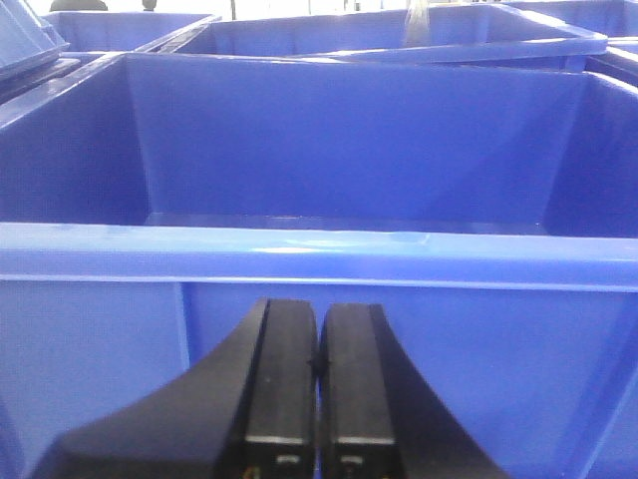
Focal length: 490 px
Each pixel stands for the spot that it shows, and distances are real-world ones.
(1) How far off is the spot at pixel (405, 255) from the spot at pixel (635, 147)? Answer in a sentence.
Solution: Measured point to point, the spot at pixel (635, 147) and the spot at pixel (405, 255) are 346 mm apart.
(2) How far off is the blue bin at (319, 255) from the spot at pixel (451, 245)? Answer in a sentence.
Solution: Measured point to point, the spot at pixel (451, 245) and the blue bin at (319, 255) are 49 mm apart.
(3) How far off is the spot at pixel (116, 370) from the spot at pixel (391, 191)? Answer in a sentence.
Solution: Measured point to point, the spot at pixel (391, 191) and the spot at pixel (116, 370) are 354 mm apart.
(4) How far off is the spot at pixel (200, 89) from the spot at pixel (205, 103)? Answer in a sentence.
Solution: Measured point to point, the spot at pixel (205, 103) and the spot at pixel (200, 89) are 15 mm apart.
(5) What's the range from the camera to the blue bin at (319, 255)? Answer in a sentence.
Solution: The camera is separated from the blue bin at (319, 255) by 185 mm.
(6) What distance separates the spot at pixel (116, 370) from the camera? Answer in a sentence.
Solution: Seen from the camera, the spot at pixel (116, 370) lies at a depth of 224 mm.
